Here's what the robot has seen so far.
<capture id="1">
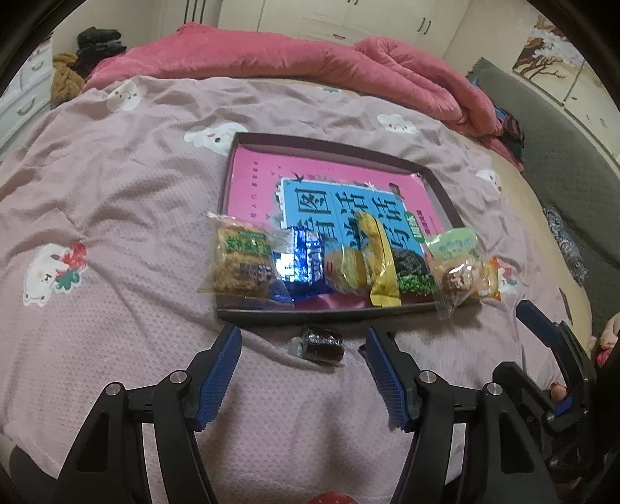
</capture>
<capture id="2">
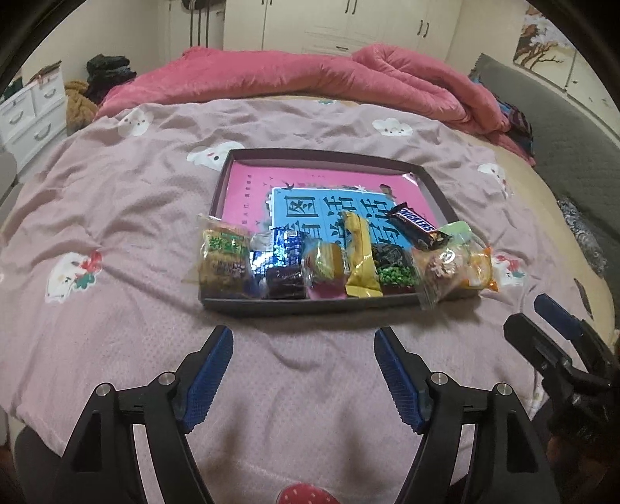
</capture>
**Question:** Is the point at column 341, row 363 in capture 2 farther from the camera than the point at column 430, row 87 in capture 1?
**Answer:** No.

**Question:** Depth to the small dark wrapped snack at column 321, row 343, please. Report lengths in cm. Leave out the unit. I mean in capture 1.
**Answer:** 16.4

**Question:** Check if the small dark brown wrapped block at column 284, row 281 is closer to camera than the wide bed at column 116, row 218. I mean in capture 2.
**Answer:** Yes.

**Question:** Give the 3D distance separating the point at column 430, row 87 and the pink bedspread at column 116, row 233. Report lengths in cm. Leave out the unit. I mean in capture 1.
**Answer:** 105.0

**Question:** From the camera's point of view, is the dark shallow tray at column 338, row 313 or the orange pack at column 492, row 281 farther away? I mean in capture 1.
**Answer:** orange pack

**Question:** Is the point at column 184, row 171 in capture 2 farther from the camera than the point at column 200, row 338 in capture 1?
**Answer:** Yes.

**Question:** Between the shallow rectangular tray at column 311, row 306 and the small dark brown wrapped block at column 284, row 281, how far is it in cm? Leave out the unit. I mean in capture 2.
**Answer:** 2.9

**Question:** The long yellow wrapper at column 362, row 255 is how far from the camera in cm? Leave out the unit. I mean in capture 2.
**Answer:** 21.3

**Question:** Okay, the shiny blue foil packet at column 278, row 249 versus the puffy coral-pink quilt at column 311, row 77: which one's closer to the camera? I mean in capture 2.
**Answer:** shiny blue foil packet

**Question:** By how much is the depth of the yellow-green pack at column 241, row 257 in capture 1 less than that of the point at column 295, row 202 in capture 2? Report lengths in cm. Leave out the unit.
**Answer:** 14.0

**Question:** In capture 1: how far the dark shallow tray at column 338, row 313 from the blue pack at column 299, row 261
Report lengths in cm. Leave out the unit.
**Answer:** 5.2

